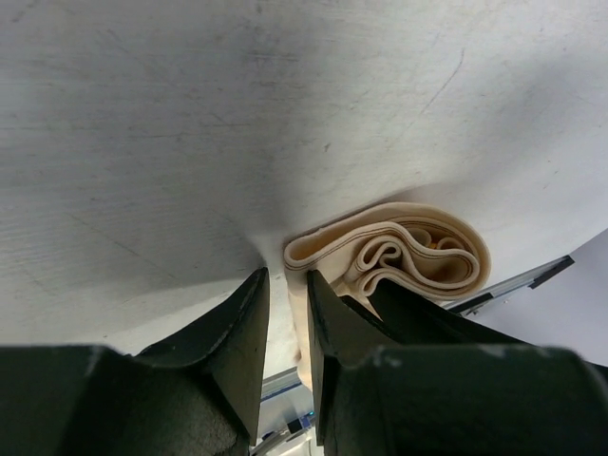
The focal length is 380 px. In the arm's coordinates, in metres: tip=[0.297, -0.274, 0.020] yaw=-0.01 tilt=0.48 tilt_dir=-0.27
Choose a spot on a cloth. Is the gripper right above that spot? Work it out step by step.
Cloth: pixel (412, 244)
Going straight down, the gripper lands at: (289, 275)
Error right in the image: about 0.047 m
Error up in the image: about 0.009 m
Image right, in the arm's axes = (cos(yaw), sin(yaw)) = (cos(-0.01), sin(-0.01)) = (1.000, -0.010)
Image up, in the arm's axes = (-sin(yaw), cos(yaw)) = (0.010, 1.000)
Move = error right * image right + error up * image up = 0.047 * (1.000, -0.010) + 0.009 * (0.010, 1.000) = (0.047, 0.009) m
Goal = tip + move = (0.297, -0.274) + (0.047, 0.009) = (0.344, -0.265) m
Length of the move = sqrt(0.047^2 + 0.009^2) = 0.048 m
Lined up (within 0.02 m)? 0.048 >= 0.02, so no
